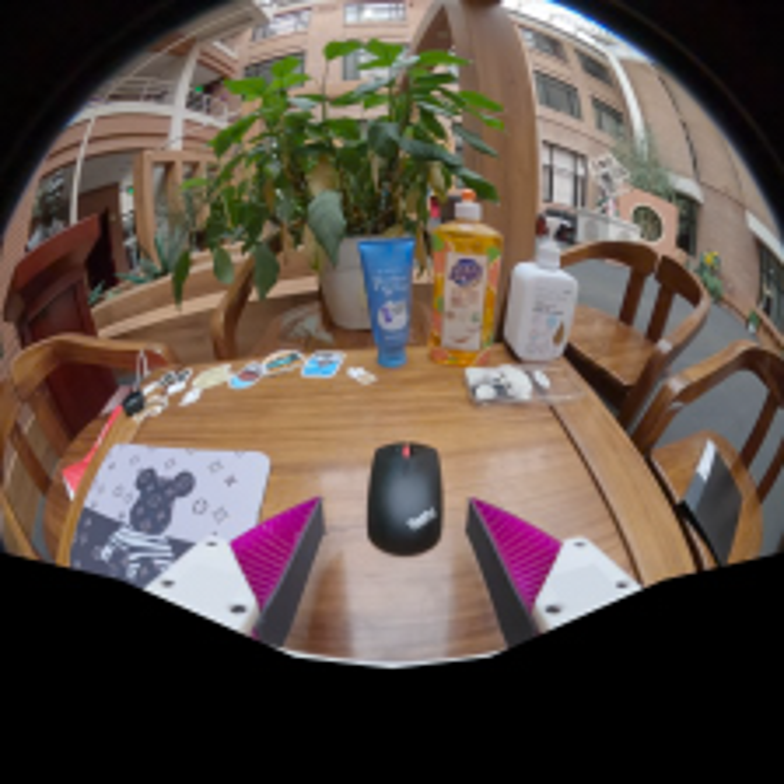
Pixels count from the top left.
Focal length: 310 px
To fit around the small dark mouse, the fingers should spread 51 mm.
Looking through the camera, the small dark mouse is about 211 mm away.
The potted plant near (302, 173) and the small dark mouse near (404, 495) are 715 mm apart.
